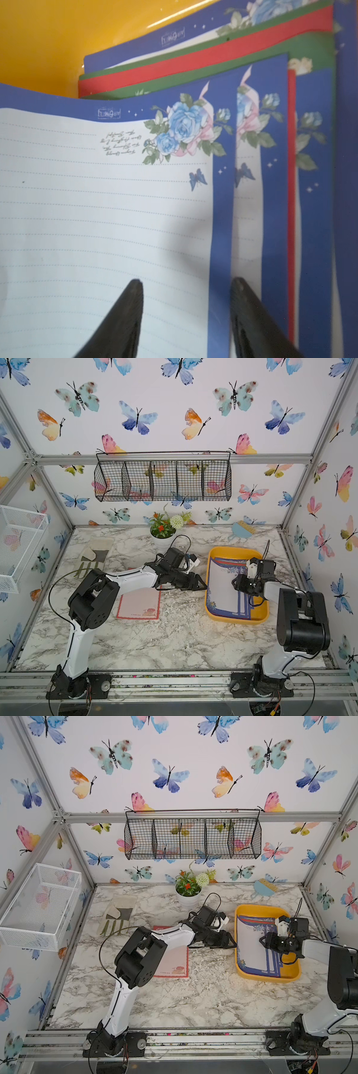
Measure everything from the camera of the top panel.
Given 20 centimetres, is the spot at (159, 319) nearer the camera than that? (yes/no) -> Yes
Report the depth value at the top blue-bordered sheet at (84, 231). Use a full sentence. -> The top blue-bordered sheet at (84, 231) lies at roughly 12.3 centimetres from the camera.
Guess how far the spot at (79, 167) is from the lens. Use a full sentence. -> Looking through the camera, the spot at (79, 167) is about 12.6 centimetres away.
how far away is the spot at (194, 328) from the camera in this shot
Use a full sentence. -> Looking through the camera, the spot at (194, 328) is about 9.9 centimetres away.
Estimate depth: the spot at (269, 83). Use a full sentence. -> In camera coordinates, the spot at (269, 83) has a depth of 9.1 centimetres.
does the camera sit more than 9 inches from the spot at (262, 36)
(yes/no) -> No
